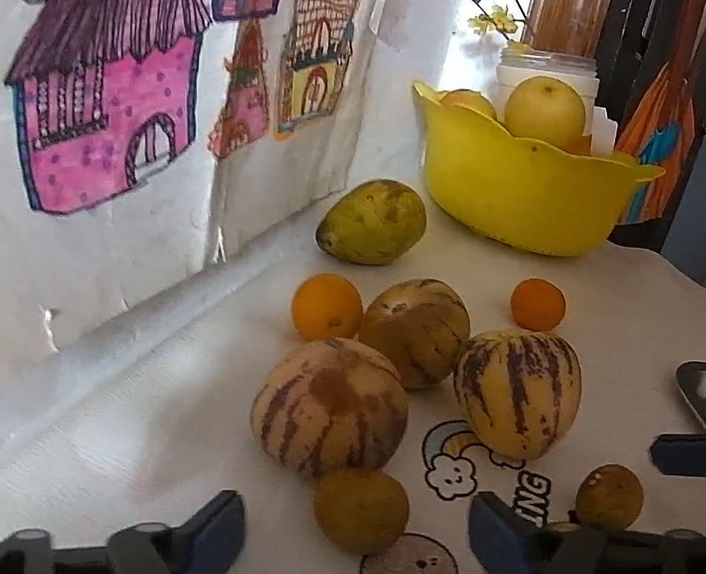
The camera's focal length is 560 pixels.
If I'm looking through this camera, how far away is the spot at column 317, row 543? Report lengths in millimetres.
~158 millimetres.
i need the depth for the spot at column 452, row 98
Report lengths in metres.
~0.433 metres.
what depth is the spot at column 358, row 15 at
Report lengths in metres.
~0.294 metres.
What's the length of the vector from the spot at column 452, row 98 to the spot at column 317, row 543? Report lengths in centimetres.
~37.3 centimetres.
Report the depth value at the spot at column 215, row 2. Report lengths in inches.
~6.9 inches.
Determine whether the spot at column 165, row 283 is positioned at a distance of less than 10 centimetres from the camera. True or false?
False.
